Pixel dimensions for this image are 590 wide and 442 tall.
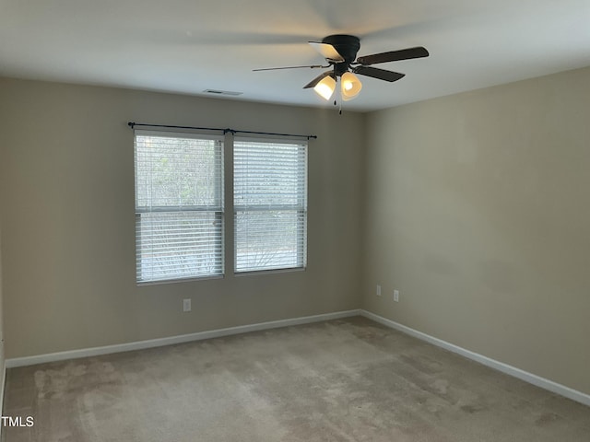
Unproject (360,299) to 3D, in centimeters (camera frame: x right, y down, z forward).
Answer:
(79, 94, 548)

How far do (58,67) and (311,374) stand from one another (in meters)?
3.03

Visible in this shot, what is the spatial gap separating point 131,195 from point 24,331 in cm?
143

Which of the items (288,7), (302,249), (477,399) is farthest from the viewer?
(302,249)

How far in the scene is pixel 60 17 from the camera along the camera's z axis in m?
2.29

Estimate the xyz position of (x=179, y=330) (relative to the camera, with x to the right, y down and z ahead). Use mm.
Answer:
(-1125, 1063, 4453)

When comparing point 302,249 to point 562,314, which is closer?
point 562,314

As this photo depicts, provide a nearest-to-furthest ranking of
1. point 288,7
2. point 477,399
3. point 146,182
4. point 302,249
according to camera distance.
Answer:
point 288,7 → point 477,399 → point 146,182 → point 302,249

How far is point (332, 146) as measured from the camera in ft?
16.9

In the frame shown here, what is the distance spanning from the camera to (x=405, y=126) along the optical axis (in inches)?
189

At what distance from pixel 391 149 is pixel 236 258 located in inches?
80.4

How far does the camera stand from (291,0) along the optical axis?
6.79 feet

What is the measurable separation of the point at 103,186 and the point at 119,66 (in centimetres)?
118

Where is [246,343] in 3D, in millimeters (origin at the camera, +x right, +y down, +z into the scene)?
(-468, 1189, 4422)

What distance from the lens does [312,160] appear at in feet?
16.6

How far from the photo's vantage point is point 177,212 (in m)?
4.39

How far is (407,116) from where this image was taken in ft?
15.6

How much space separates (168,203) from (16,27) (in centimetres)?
211

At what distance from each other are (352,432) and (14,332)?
2866mm

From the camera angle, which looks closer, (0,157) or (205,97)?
(0,157)

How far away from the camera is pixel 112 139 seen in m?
4.05

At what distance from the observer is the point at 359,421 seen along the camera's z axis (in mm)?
2990

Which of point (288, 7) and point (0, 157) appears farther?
point (0, 157)
